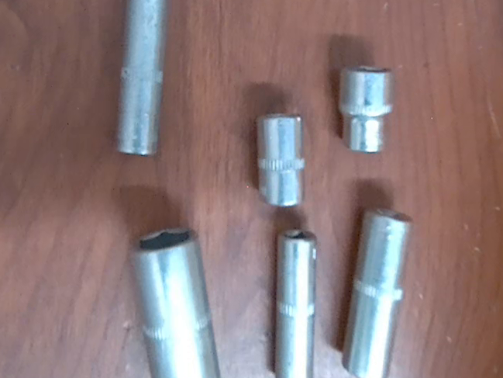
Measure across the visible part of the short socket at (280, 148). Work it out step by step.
Real span ≈ 2.5 cm
Opposite edges: (279, 114), (282, 206)
Span in pixels = √((282 - 279)² + (206 - 114)²) = 92 px
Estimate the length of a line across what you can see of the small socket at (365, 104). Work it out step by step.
Real span ≈ 2.4 cm
Opposite edges: (365, 67), (365, 152)
Span in pixels = 152 - 67 = 85 px
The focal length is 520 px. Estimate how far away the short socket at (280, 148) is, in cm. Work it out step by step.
Distance = focal length · real span / span in pixels = 520 · 2.5 / 92 = 14.1 cm
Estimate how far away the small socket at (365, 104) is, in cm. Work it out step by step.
Distance = focal length · real span / span in pixels = 520 · 2.4 / 85 = 14.7 cm
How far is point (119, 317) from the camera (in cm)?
15.9
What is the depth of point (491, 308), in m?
0.182
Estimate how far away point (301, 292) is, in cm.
15.8
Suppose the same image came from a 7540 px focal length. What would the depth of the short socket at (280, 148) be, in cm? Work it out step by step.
Distance = focal length · real span / span in pixels = 7540 · 2.5 / 92 = 204.9 cm
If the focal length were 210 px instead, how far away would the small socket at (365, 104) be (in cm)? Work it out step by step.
Distance = focal length · real span / span in pixels = 210 · 2.4 / 85 = 5.9 cm
